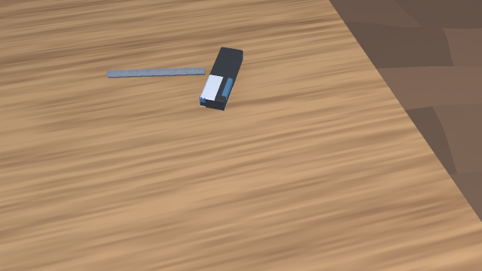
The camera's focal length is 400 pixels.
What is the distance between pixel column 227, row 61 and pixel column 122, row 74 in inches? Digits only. 2.9
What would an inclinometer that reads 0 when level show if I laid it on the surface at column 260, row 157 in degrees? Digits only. 0
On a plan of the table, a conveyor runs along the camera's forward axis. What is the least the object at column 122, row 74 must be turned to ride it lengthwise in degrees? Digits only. 86
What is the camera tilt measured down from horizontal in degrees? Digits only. 51
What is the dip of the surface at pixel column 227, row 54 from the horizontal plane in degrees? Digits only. 0
